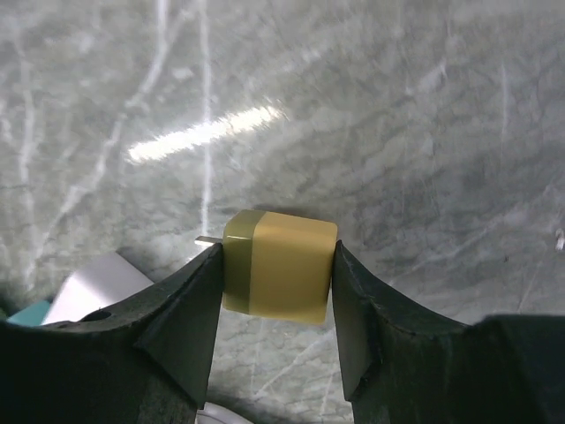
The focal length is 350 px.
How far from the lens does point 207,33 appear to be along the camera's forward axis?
0.148 metres

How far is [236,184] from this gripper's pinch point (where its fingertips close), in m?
0.039

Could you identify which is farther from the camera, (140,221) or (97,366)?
(140,221)

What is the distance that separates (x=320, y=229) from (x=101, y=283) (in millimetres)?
107

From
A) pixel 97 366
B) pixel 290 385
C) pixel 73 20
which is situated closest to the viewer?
pixel 97 366

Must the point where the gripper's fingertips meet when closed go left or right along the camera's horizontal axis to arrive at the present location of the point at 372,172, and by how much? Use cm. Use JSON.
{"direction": "right", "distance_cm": 4.1}

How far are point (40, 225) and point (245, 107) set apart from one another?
13.9 centimetres

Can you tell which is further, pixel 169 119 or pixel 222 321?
pixel 222 321

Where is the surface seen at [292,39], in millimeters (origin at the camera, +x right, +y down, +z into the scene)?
(1, -70, 142)

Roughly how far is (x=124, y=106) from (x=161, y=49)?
3.3 centimetres

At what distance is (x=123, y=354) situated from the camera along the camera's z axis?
58 millimetres

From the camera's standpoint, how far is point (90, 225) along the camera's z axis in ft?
0.613

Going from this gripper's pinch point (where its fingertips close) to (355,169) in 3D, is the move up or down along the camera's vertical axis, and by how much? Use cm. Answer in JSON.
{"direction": "up", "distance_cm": 3.6}

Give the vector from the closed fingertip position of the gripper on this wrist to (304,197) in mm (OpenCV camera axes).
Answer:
(12, -24, 9)

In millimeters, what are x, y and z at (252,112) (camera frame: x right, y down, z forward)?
(-16, -43, 153)

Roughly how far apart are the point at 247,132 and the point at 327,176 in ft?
0.135

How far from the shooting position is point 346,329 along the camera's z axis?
0.328 ft

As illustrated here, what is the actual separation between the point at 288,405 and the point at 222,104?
162 millimetres

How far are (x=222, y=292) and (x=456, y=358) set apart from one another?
0.111 meters

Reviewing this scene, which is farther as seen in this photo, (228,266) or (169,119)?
(169,119)

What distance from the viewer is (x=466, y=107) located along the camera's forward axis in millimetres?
136

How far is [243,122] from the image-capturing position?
155 millimetres

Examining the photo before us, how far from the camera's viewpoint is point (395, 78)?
13.8 centimetres

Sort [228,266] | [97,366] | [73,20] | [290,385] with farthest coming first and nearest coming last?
[290,385] > [73,20] > [228,266] > [97,366]

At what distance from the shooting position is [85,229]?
188mm

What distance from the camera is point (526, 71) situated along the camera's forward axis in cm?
12.9

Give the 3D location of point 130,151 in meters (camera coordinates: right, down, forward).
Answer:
(-0.078, -0.029, 0.170)
